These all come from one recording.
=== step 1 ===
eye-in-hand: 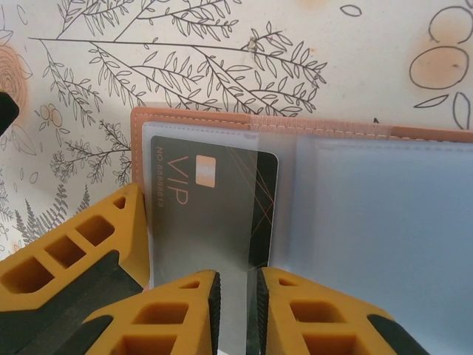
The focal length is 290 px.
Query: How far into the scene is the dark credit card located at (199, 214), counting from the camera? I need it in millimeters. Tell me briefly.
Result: 116 mm from the camera.
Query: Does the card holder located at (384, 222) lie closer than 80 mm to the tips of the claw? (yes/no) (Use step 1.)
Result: yes
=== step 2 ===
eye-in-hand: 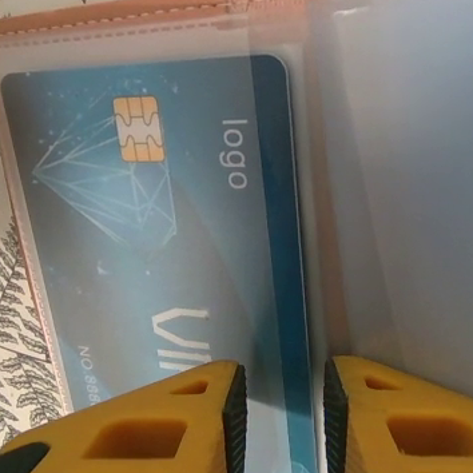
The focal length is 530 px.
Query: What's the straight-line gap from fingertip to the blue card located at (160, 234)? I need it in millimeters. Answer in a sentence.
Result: The fingertips are 35 mm from the blue card located at (160, 234).
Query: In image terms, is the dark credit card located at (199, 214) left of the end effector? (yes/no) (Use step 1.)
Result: yes
